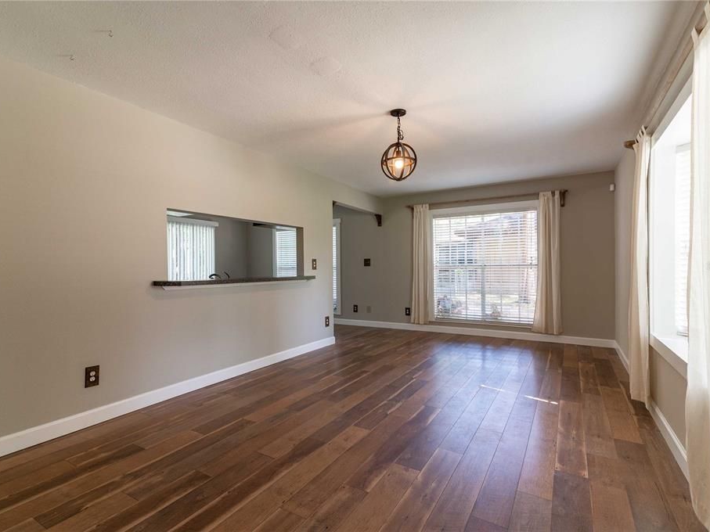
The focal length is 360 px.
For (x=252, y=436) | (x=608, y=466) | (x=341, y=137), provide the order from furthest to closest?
(x=341, y=137), (x=252, y=436), (x=608, y=466)

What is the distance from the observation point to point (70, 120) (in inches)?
98.4

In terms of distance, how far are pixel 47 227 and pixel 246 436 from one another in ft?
6.29

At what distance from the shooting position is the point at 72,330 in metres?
2.48

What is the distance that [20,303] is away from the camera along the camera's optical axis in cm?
224

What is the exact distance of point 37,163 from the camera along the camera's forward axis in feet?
7.66

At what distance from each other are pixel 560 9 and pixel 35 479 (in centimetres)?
366

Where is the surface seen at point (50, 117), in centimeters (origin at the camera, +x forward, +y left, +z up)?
(240, 204, 99)

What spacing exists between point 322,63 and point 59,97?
1817 mm

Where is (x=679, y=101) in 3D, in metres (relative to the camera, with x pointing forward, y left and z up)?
(2.19, -1.94, 0.99)

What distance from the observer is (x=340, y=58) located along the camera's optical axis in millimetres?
2220

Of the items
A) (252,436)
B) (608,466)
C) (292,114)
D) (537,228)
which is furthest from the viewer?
(537,228)

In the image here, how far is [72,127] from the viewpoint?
2.51m

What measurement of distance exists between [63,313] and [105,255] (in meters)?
0.48

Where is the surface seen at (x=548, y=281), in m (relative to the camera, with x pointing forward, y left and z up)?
(5.29, -2.81, -0.22)

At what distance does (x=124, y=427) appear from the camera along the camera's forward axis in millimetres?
2532

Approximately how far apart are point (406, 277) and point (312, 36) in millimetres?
4880

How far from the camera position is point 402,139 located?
11.4 ft

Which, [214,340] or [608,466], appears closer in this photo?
[608,466]

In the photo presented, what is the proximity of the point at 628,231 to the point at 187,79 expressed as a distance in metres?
4.22

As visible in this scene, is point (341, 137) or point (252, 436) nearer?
point (252, 436)

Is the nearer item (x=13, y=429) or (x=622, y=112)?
(x=13, y=429)

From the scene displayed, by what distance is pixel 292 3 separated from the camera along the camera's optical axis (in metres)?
1.76
